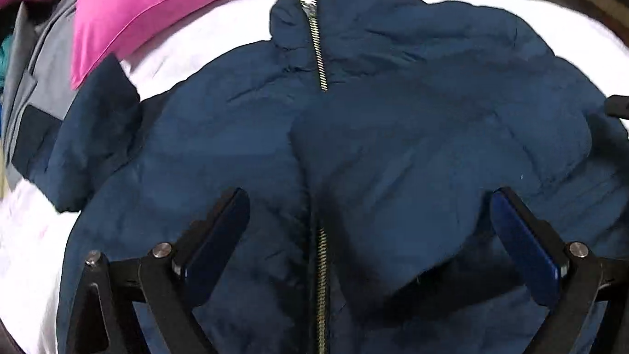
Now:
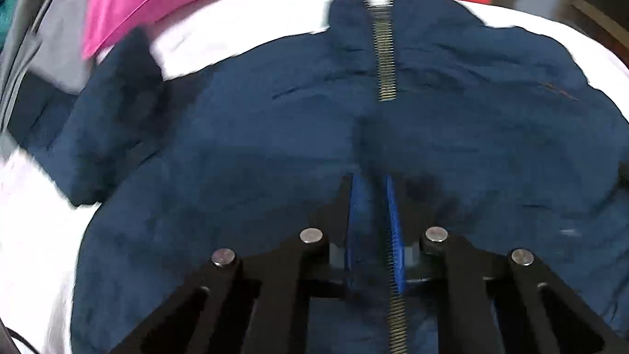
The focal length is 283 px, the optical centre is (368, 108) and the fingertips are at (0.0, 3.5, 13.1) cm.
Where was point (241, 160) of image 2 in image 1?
[198, 162]
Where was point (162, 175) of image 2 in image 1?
[132, 180]
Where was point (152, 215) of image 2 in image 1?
[121, 216]
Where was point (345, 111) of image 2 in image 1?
[287, 107]
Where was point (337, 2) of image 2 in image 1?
[276, 6]
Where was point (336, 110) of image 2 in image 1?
[279, 107]
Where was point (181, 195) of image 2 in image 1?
[146, 196]
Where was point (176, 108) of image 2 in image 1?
[147, 123]
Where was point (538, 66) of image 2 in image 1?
[483, 38]
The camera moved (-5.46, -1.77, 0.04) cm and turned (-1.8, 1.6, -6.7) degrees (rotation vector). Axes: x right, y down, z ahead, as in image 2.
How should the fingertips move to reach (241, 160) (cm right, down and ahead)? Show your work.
Same point in image 1: (198, 162)
Lens distortion: too large to triangulate
Depth by eye ≈ 17.7 cm
Right of the camera ≈ -8.7 cm
Down from the camera ≈ 3.6 cm
Offset = (right, down, depth) - fingertips = (-8.7, 3.6, 17.7) - (0.0, 3.5, 13.1) = (-8.7, 0.1, 4.6) cm
Is that point where the fingertips would close? no
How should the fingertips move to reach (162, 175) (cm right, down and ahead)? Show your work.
Same point in image 1: (132, 180)
Lens distortion: too large to triangulate
Depth by eye ≈ 15.8 cm
Right of the camera ≈ -14.7 cm
Down from the camera ≈ 4.8 cm
Offset = (right, down, depth) - fingertips = (-14.7, 4.8, 15.8) - (0.0, 3.5, 13.1) = (-14.7, 1.3, 2.7) cm
Is that point where the fingertips would close? no
